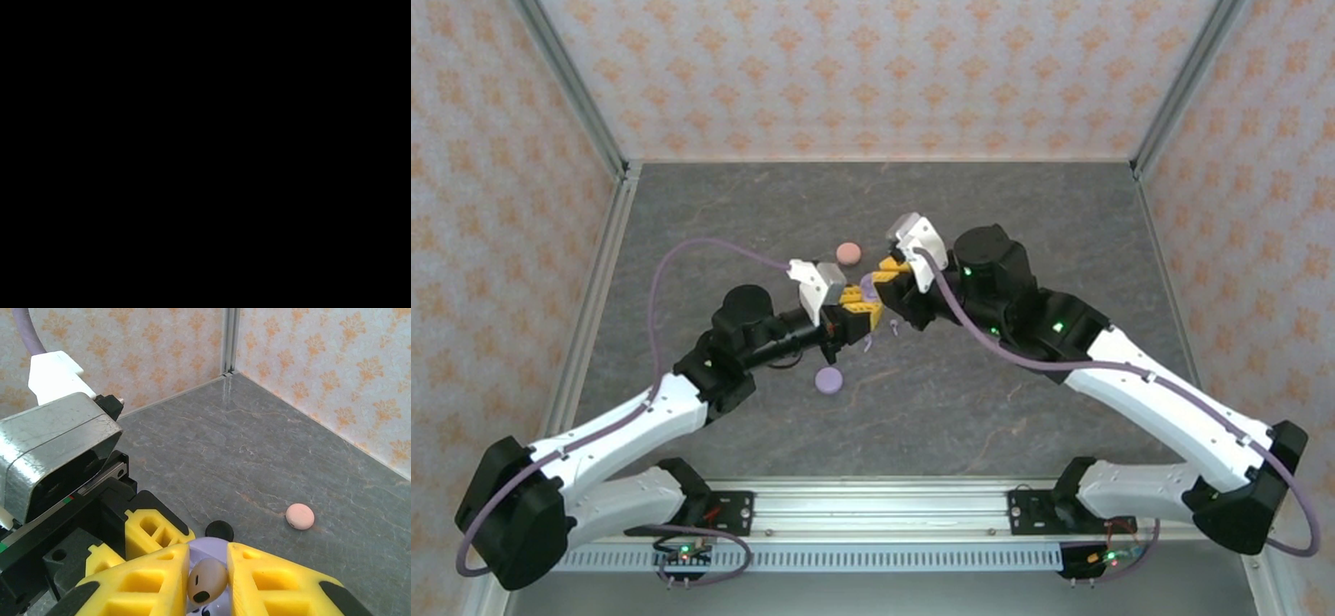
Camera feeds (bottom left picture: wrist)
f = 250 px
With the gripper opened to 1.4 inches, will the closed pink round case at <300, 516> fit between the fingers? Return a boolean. false
